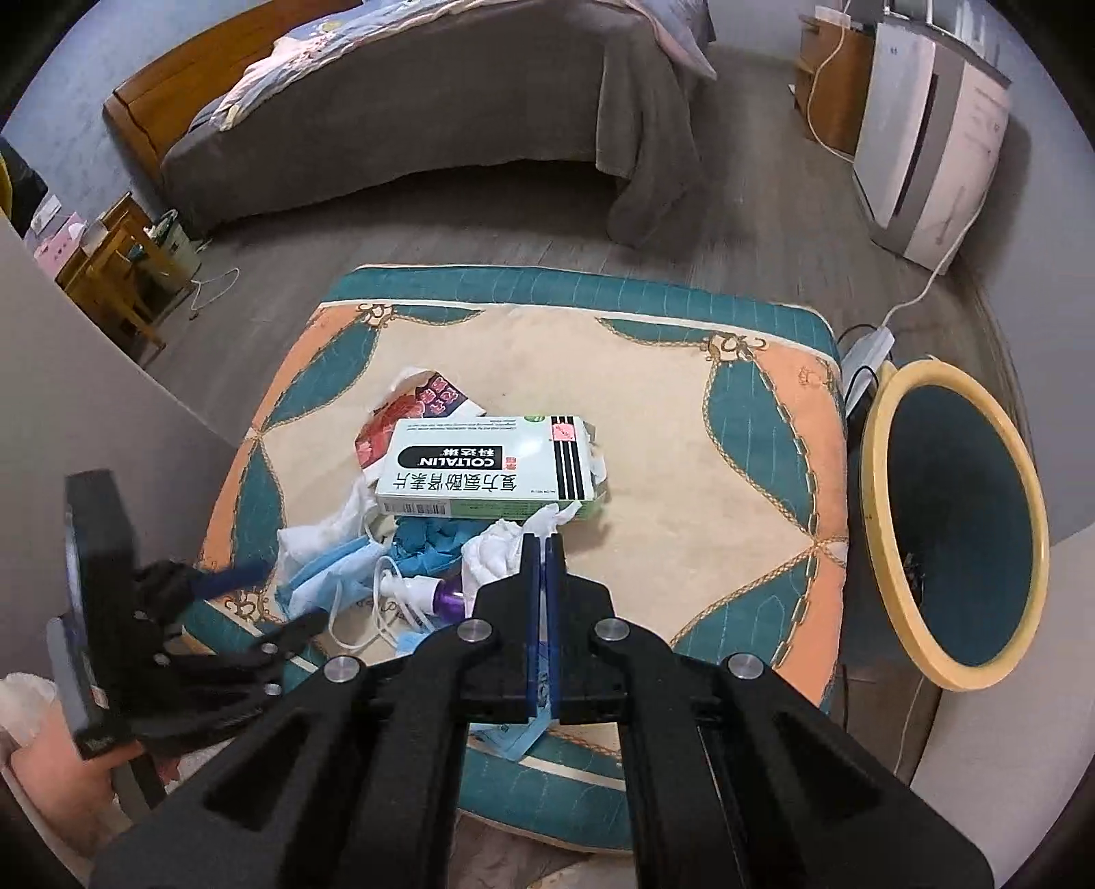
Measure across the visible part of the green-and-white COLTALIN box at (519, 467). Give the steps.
True size ≈ 13.0 cm
Edge pixels: (384, 469), (597, 467)
Apparent size = sqrt((597 - 384)^2 + (469 - 467)^2) = 213 px
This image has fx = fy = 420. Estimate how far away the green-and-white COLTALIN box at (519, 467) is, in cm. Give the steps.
Distance from the camera = focal length * true size / apparent size = 420 * 13.0 / 213 = 25.6 cm
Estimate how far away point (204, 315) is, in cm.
92.6
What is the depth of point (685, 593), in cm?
22.9
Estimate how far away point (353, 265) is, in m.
0.831
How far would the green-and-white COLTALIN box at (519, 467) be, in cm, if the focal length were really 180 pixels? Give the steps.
Distance from the camera = focal length * true size / apparent size = 180 * 13.0 / 213 = 11.0 cm
